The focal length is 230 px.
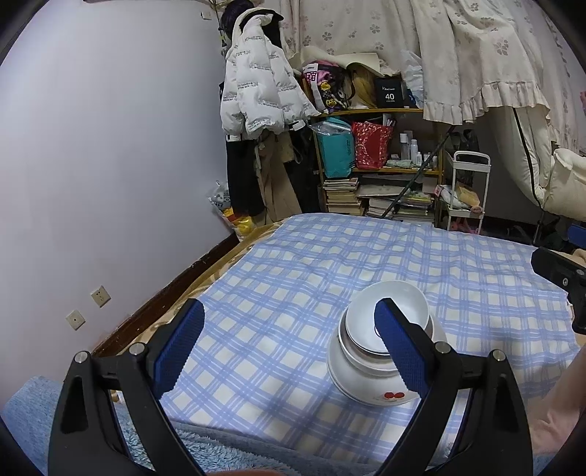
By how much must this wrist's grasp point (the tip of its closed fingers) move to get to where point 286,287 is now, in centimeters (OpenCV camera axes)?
(-0.8, 7.1, 34.4)

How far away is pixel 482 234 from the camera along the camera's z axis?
1.097 m

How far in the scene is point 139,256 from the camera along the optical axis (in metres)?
1.001

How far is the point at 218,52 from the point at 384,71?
1.122 m

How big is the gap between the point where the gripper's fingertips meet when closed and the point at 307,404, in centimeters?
23.8

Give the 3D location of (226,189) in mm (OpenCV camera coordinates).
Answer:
(-381, -294, 1307)

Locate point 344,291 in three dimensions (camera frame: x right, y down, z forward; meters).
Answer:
(0.109, 0.106, 0.436)

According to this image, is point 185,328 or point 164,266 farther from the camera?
point 164,266

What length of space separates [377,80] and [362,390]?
1.227m

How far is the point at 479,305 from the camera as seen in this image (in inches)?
12.10

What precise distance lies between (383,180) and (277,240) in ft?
2.743

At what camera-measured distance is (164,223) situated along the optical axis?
3.663 feet

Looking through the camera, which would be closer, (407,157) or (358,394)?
(358,394)

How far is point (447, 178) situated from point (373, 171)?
16.72 inches

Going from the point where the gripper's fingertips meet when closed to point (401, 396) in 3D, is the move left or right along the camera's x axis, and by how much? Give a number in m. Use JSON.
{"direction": "right", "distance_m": 0.141}

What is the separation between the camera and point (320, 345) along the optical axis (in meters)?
0.343

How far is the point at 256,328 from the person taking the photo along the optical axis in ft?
1.292

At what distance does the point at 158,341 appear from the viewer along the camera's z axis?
0.226 feet

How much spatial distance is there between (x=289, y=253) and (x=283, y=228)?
0.606ft

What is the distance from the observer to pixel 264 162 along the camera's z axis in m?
1.200

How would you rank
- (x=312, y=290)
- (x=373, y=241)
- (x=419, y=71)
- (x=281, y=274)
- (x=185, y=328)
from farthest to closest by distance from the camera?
(x=419, y=71) → (x=373, y=241) → (x=281, y=274) → (x=312, y=290) → (x=185, y=328)

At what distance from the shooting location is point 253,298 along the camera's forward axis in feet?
1.533

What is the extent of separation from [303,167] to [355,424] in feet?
4.313

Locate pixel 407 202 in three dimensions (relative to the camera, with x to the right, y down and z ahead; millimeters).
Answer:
(652, -201, 1131)

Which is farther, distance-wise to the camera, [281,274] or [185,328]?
[281,274]

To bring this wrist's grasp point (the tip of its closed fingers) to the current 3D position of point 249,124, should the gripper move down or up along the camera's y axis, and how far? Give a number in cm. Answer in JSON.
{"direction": "up", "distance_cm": 51.3}

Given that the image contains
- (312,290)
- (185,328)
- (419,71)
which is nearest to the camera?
(185,328)
